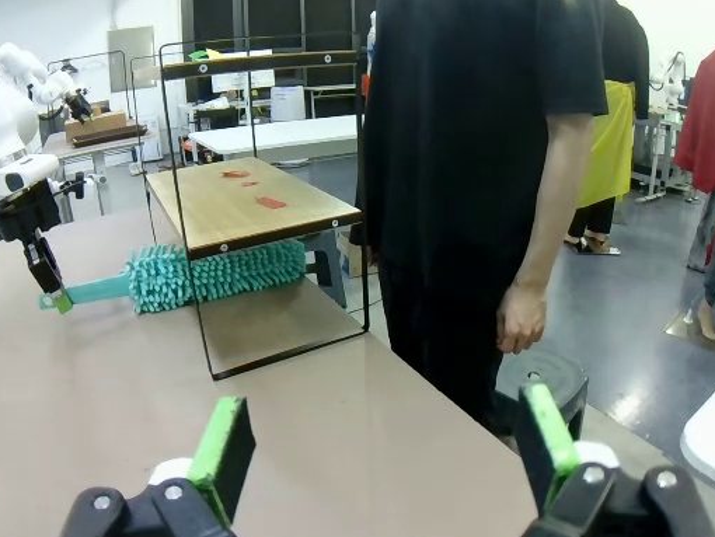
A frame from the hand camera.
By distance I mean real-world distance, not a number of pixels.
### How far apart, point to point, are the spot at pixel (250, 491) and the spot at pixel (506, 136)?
522 mm

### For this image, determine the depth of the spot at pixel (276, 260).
780 mm

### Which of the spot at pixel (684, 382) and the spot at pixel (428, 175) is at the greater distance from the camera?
The spot at pixel (684, 382)

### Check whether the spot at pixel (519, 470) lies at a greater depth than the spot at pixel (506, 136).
No

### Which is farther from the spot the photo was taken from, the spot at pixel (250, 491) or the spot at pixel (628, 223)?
The spot at pixel (628, 223)

